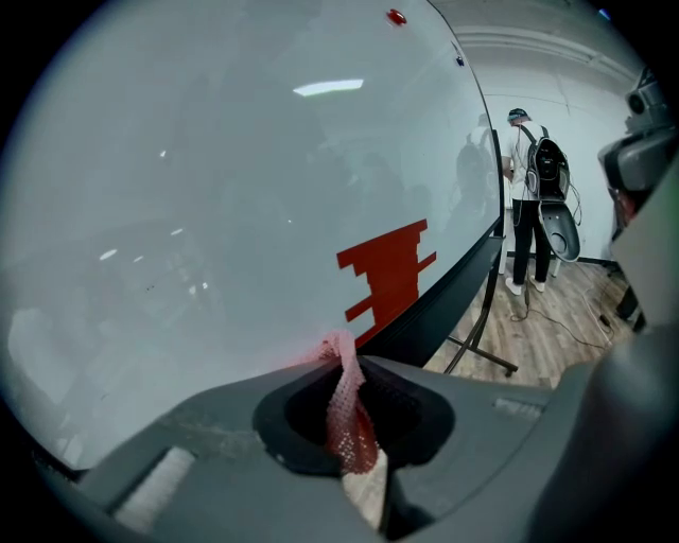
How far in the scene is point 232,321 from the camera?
0.075 metres

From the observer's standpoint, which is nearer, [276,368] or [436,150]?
[276,368]

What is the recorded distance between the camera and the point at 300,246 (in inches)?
3.35

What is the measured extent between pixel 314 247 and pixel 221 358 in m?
0.088

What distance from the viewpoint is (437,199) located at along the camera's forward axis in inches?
5.77

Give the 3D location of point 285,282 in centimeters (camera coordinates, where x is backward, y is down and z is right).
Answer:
(-8.6, 0.5, -3.2)

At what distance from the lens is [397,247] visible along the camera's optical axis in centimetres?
12.7

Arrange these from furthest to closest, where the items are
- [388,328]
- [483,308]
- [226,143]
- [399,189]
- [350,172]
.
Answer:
[483,308]
[388,328]
[399,189]
[350,172]
[226,143]

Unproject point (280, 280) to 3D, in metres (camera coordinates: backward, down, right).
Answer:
(-0.084, 0.004, -0.034)

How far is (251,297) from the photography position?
7.8 centimetres

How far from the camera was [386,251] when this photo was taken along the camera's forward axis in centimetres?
12.2

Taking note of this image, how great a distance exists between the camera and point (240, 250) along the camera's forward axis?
6.9 cm

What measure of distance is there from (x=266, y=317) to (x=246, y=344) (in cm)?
2.2

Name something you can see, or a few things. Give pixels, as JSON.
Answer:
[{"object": "pink cloth", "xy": [347, 415]}]

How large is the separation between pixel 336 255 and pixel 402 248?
65mm

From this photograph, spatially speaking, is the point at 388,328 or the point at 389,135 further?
the point at 388,328

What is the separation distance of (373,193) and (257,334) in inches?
4.62

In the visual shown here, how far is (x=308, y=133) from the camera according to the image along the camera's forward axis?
0.069 metres
